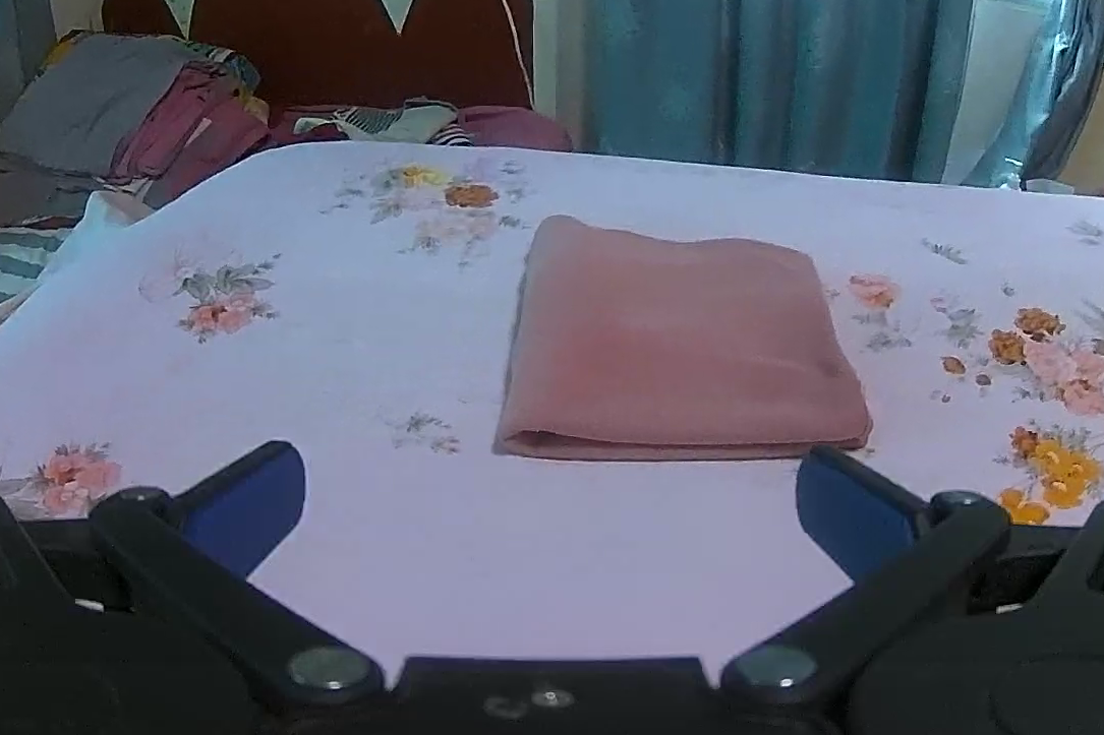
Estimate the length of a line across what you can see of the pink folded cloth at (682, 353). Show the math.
Real span ≈ 25.4 cm
Edge pixels: (514, 332), (857, 375)
Span in the image = sqrt((857 - 514)^2 + (375 - 332)^2) = 346 px
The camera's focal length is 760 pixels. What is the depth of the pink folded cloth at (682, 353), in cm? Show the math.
Distance = focal length * real span / span in the image = 760 * 25.4 / 346 = 55.8 cm
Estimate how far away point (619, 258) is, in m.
0.636
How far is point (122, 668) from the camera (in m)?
0.054
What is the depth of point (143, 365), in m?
0.537
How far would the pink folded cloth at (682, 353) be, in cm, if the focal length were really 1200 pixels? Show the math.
Distance = focal length * real span / span in the image = 1200 * 25.4 / 346 = 88.1 cm
